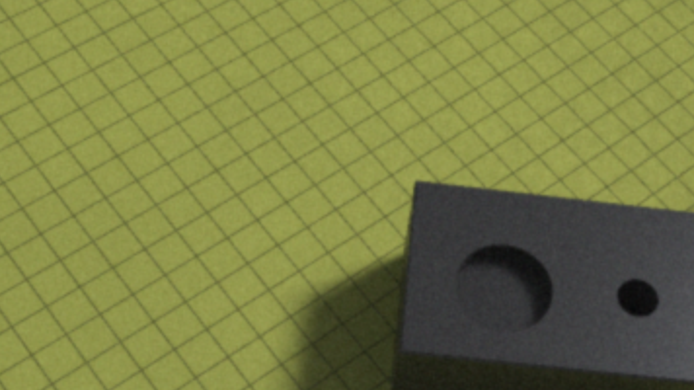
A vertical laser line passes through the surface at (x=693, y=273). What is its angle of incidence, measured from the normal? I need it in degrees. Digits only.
0

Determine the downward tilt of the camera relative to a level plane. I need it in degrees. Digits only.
58

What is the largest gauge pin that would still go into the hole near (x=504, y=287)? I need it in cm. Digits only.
2

